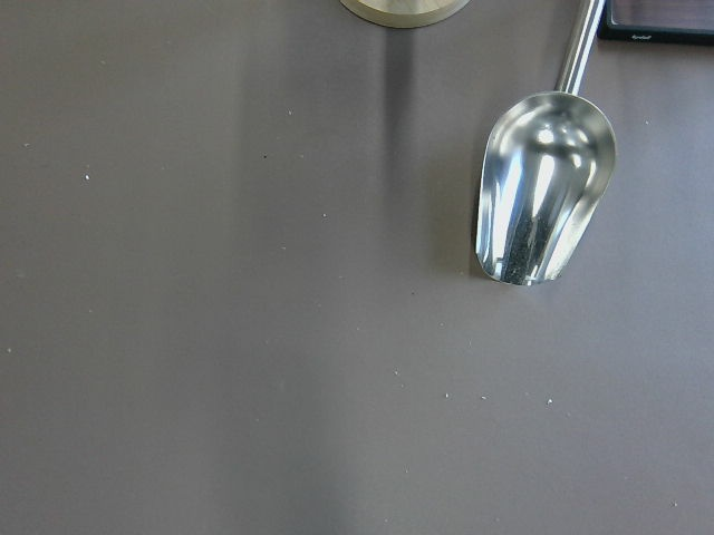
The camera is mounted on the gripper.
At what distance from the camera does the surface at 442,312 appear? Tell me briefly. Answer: Close to 41.6 cm.
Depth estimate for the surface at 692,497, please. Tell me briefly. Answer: 39.6 cm.
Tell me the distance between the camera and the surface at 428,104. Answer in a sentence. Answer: I'd say 43.9 cm.
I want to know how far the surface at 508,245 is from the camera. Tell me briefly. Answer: Around 40.4 cm.
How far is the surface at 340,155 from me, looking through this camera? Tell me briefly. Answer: Depth: 43.3 cm.
